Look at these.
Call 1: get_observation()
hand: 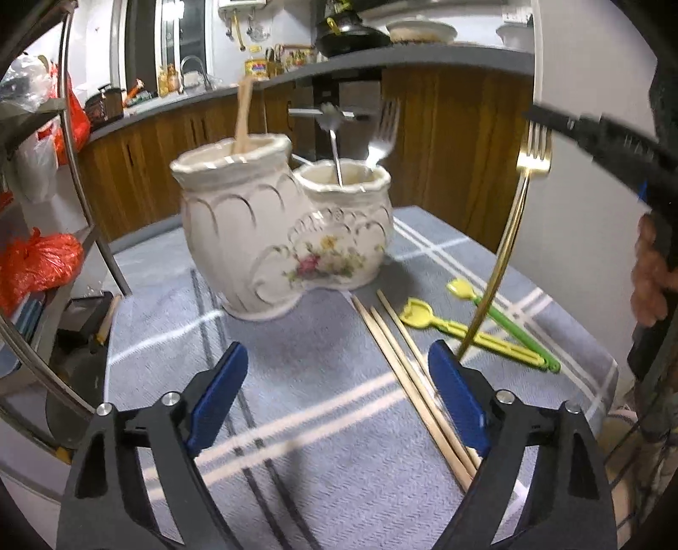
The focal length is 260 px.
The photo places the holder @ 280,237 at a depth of 16 cm.
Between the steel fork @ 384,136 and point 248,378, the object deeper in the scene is the steel fork @ 384,136.
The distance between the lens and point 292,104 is 95 cm.
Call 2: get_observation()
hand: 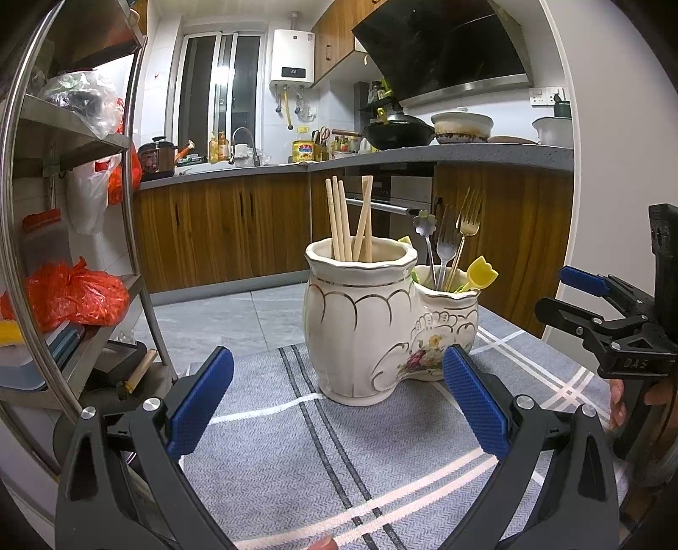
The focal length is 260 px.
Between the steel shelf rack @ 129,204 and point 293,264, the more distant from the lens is point 293,264.
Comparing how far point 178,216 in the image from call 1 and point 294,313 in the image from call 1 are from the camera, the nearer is point 294,313 in the image from call 1.
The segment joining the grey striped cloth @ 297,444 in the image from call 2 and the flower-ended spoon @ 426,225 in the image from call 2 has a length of 25 cm.
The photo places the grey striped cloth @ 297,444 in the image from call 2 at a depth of 17 cm.
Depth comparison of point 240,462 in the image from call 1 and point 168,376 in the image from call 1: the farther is point 168,376 in the image from call 1.
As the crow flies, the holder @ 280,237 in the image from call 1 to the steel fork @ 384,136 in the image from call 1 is 14 cm.
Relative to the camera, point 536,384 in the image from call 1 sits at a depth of 14 cm.
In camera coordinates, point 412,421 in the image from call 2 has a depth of 19 cm.
